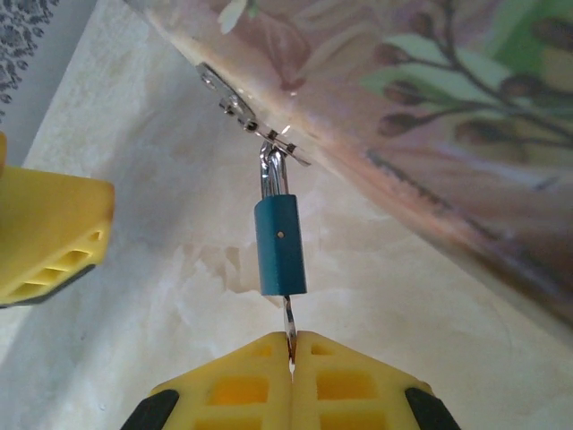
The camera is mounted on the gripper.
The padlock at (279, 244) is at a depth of 8 cm.
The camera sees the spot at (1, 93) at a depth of 54 cm.
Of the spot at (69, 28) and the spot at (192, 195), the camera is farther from the spot at (69, 28).
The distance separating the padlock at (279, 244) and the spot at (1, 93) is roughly 66 cm.
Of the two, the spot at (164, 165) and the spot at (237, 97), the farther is the spot at (164, 165).
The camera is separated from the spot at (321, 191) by 15 cm.
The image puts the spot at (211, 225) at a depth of 19 cm.
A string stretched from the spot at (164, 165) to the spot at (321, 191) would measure 14 cm.
